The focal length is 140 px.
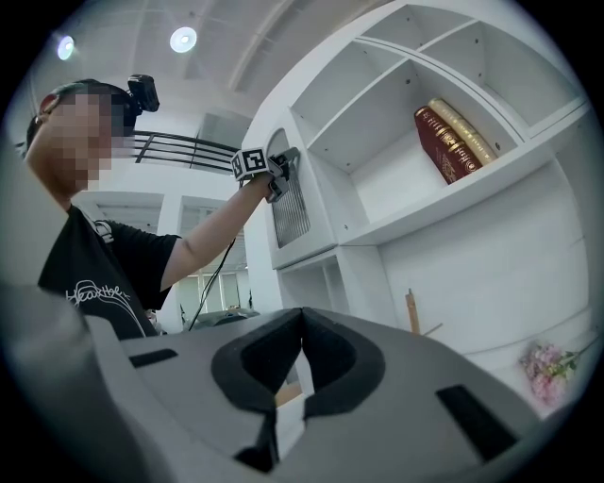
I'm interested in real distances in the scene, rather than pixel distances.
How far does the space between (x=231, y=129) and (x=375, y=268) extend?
4124 mm

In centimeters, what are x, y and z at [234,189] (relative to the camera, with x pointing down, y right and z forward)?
(-70.6, -94.3, 184.0)

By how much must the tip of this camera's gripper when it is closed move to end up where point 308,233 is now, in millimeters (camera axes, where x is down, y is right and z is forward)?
(-68, 24, 266)

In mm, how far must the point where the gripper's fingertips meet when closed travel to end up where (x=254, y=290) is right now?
1452

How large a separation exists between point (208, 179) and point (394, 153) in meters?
2.06

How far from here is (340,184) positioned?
444 mm

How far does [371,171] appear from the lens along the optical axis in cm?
47.1

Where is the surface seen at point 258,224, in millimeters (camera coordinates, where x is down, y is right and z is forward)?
(-147, -420, 1339)

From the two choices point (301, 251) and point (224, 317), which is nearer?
point (301, 251)

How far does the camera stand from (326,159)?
452 mm

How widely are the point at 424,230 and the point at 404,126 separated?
1.132 feet

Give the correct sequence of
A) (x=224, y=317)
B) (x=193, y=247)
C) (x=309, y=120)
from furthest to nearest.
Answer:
(x=224, y=317) > (x=309, y=120) > (x=193, y=247)

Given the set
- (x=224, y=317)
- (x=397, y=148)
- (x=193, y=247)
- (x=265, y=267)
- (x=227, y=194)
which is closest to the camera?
(x=193, y=247)

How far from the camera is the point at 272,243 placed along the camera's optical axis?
52.1 centimetres

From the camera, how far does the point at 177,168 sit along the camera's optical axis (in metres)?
1.39

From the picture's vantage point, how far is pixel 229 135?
2.89 m

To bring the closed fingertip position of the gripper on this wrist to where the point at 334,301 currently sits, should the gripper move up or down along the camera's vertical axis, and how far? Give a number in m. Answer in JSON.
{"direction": "down", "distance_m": 0.216}

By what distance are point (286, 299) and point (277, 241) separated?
0.21 meters

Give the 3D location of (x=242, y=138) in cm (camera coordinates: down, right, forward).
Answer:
(-262.1, -154.0, 308.6)

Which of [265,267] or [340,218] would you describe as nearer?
[340,218]

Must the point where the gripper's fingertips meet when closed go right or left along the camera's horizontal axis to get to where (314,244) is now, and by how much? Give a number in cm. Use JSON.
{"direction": "right", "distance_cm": 4.0}

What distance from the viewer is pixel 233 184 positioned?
185.2cm

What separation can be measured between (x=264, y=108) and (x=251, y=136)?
0.44m

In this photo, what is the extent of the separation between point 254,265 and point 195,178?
4.535 feet

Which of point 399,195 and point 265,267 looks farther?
point 265,267

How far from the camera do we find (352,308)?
0.907 feet

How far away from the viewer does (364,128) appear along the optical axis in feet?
1.14
